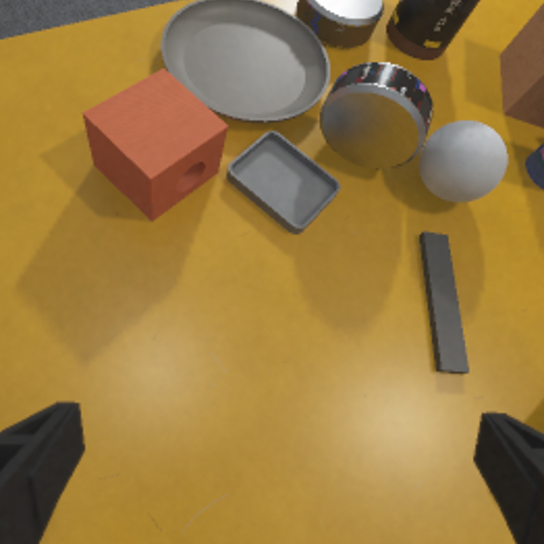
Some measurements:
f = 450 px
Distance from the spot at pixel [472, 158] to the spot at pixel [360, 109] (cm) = 9
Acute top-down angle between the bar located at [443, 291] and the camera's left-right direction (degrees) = 88
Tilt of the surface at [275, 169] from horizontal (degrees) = 0
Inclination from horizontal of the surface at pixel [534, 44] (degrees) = 90
